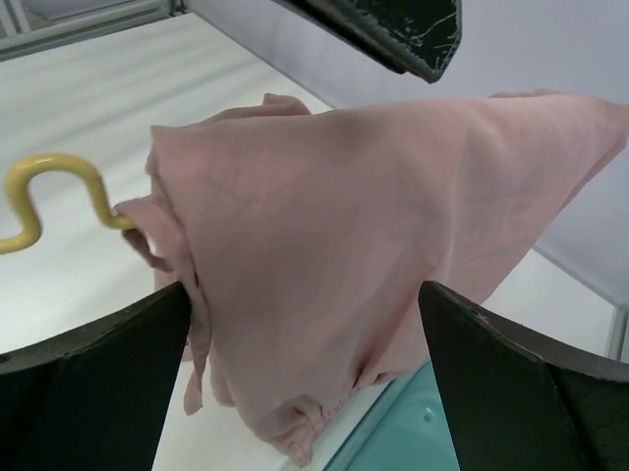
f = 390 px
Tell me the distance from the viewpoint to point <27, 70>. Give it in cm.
60.6 centimeters

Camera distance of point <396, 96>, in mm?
657 millimeters

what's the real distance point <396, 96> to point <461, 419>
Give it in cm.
62.9 centimeters

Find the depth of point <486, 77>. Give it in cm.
55.0 centimeters

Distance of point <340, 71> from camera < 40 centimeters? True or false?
False

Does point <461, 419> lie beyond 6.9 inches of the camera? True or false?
False

